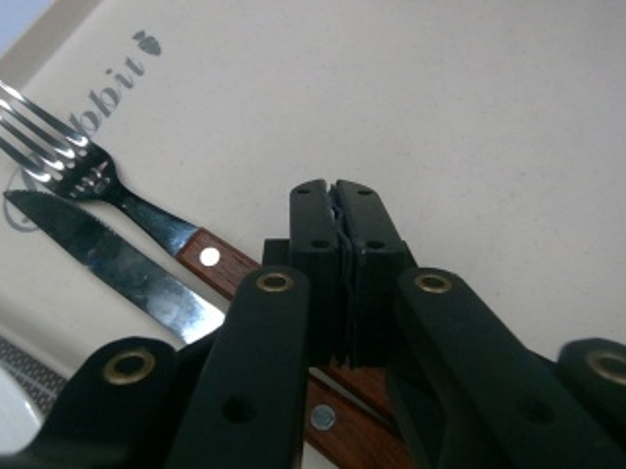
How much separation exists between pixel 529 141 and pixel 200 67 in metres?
0.131

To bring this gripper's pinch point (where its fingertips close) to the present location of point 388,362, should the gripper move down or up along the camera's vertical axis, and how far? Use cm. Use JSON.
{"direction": "down", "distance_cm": 2.3}

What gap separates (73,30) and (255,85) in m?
0.100

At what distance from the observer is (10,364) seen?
0.429ft

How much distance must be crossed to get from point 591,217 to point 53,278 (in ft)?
0.576

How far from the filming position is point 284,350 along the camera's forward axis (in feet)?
0.198

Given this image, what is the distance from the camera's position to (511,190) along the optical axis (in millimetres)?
139

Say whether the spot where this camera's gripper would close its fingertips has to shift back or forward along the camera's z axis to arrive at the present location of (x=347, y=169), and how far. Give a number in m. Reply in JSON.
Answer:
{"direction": "forward", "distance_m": 0.037}

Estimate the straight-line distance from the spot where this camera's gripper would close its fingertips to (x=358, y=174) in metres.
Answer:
0.043

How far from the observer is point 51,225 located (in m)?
0.148

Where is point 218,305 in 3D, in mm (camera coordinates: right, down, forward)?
(-30, 22, 133)

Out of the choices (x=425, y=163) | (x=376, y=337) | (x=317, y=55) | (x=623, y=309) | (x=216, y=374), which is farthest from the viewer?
(x=317, y=55)

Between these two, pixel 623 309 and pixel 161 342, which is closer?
pixel 161 342

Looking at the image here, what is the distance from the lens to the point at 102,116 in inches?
6.75

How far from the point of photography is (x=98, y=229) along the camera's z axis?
0.474 ft

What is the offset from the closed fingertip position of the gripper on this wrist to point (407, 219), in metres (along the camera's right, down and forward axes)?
(0.024, -0.007, 0.026)

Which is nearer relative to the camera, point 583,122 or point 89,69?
point 583,122

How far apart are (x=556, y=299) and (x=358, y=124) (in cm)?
8.6

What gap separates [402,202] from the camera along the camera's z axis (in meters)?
0.141

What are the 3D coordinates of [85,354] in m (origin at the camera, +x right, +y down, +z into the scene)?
(-0.070, 0.037, 0.128)

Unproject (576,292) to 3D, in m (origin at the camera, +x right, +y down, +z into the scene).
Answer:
(0.076, 0.017, 0.124)

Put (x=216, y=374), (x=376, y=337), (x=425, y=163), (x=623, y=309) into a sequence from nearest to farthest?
1. (x=216, y=374)
2. (x=376, y=337)
3. (x=623, y=309)
4. (x=425, y=163)

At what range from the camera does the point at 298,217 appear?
0.312 feet

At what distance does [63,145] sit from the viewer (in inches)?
6.46

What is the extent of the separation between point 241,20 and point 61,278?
131 mm

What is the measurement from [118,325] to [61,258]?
0.115 ft
